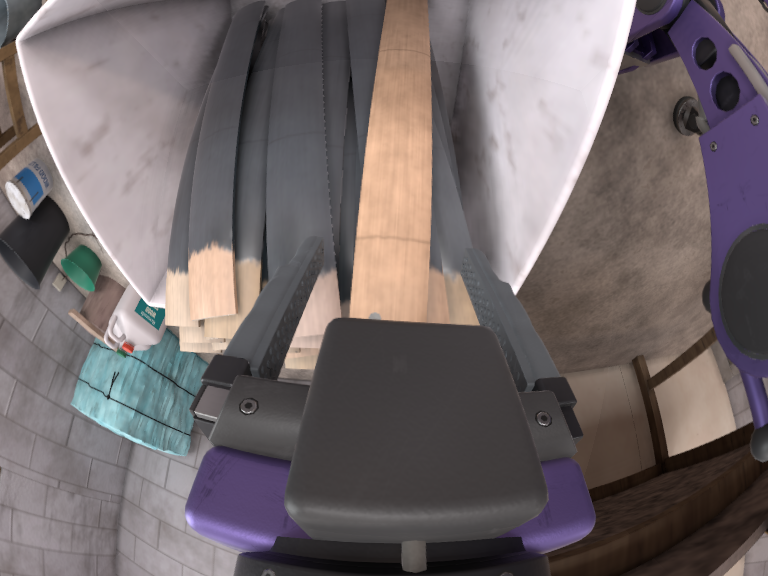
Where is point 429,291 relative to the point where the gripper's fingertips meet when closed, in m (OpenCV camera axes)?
(0.027, 0.022, 0.042)

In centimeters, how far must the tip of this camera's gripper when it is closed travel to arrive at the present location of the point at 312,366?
13.5

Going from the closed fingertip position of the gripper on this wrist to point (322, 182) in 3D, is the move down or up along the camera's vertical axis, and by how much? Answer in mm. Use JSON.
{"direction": "up", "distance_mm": 66}

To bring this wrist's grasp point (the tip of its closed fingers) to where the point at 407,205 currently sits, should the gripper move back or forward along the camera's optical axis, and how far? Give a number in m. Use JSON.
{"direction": "forward", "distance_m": 0.040}

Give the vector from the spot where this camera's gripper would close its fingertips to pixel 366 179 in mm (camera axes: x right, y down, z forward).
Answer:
(-19, -64, 46)

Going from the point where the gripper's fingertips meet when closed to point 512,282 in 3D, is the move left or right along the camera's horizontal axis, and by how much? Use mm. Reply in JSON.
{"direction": "right", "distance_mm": 93}

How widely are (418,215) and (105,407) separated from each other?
1452 millimetres

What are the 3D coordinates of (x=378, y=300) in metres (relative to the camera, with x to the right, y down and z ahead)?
(-0.004, 0.008, 0.198)

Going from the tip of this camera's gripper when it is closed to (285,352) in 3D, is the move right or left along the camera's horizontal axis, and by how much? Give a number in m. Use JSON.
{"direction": "left", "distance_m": 0.043}

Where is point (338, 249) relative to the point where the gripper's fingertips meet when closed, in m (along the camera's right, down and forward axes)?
(-0.042, -0.011, 0.059)

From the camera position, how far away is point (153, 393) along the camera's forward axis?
964 mm

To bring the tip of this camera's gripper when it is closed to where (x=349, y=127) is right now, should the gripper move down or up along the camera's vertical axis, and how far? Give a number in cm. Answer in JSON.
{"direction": "up", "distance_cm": 13.2}

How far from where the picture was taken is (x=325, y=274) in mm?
212

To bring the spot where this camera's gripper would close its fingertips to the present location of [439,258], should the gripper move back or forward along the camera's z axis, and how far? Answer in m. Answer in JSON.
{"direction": "forward", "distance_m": 0.049}

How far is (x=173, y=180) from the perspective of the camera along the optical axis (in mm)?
276

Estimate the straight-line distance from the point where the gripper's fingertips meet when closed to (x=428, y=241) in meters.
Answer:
0.052

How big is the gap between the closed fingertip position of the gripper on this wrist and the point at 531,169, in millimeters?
117

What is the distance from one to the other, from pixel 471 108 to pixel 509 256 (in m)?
0.227

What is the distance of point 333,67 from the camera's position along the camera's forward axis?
9.75 inches

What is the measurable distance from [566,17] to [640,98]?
0.487m
